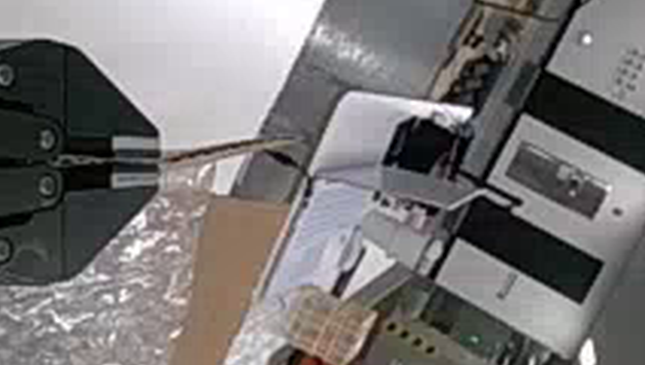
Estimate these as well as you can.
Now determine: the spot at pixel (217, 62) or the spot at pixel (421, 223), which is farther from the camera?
The spot at pixel (421, 223) is the farther one.
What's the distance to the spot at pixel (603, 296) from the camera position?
I'd say 9.94 meters.
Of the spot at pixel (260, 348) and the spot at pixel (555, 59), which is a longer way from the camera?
The spot at pixel (555, 59) is deeper.
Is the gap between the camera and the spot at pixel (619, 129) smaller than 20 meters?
Yes.
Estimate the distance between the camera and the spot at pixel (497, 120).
Somewhere near 10.08 meters.
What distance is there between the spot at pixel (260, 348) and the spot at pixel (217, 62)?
My estimate is 0.87 meters.
